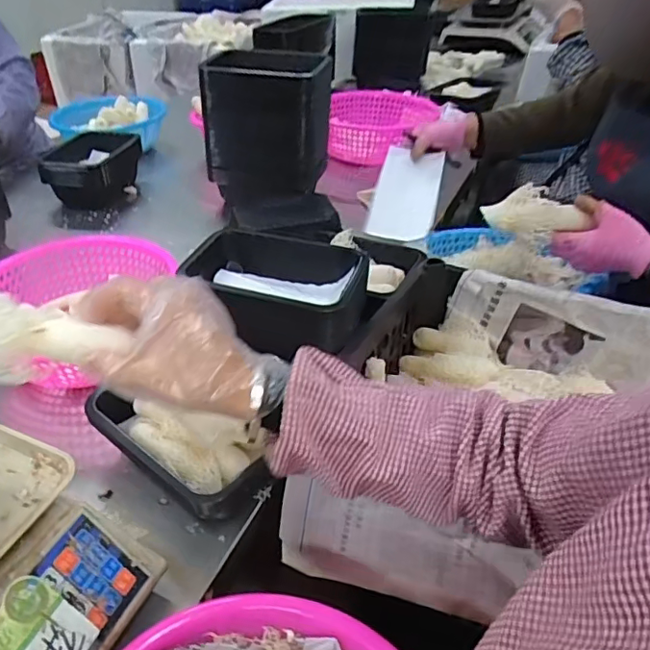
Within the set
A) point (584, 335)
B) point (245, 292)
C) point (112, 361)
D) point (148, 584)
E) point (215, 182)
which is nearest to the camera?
point (112, 361)

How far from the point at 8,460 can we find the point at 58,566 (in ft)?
0.36

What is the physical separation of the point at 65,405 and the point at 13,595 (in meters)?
0.32

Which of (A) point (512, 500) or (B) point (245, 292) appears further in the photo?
(B) point (245, 292)

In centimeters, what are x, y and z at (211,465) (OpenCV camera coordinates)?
(-11.7, 14.3, 52.0)

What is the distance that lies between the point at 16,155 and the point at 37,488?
1.33 meters

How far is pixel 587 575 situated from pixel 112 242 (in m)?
0.73

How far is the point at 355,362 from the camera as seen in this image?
71.0 centimetres

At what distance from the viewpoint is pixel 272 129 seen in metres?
1.05

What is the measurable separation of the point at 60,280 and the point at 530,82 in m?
1.32

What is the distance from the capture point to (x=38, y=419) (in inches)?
24.86

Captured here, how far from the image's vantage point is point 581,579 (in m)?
0.29

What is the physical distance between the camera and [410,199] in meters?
1.13

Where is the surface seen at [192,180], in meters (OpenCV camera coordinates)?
(-0.301, -0.314, 1.214)

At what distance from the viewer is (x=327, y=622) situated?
41.6 cm

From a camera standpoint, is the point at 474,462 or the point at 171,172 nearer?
the point at 474,462

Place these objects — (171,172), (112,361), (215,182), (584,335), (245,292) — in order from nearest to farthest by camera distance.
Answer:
(112,361) < (245,292) < (584,335) < (215,182) < (171,172)

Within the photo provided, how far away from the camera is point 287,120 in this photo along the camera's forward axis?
3.417 ft

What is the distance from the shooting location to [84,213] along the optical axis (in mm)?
1095

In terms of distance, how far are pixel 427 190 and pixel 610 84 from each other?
31.3cm

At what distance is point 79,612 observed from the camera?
0.38m

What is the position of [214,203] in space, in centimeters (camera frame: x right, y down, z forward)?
(-24.3, -25.3, 116.9)

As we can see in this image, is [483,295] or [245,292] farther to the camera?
[483,295]
